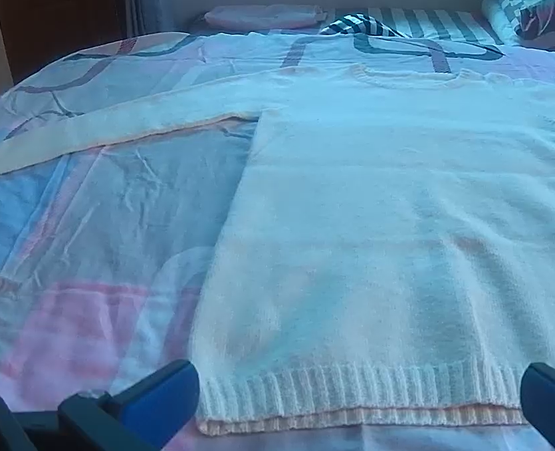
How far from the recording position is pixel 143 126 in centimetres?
58.5

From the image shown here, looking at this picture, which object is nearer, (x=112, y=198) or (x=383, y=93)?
(x=112, y=198)

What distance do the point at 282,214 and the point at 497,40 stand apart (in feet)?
5.41

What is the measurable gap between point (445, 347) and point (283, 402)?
10.4cm

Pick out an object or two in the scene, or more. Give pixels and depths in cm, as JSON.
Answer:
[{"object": "cream knitted sweater", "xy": [427, 237], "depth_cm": 37.1}]

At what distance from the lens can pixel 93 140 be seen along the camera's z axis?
22.32 inches

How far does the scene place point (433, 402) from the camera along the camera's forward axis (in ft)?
0.82

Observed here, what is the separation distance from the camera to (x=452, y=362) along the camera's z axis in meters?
0.27

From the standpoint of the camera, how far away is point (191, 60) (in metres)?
0.79

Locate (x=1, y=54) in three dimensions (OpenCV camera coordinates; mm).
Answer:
(-1683, -1006, 2501)

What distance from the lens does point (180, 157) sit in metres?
0.52

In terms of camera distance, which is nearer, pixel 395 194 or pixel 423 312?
pixel 423 312

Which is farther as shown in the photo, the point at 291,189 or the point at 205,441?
the point at 291,189

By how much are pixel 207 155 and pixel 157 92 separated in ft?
0.75

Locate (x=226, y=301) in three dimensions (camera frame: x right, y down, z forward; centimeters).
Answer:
(-3.5, 5.1, 33.3)

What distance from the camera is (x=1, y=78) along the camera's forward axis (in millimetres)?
2538

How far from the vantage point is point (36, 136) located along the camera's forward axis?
588 millimetres

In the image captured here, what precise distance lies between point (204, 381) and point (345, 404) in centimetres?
8.4
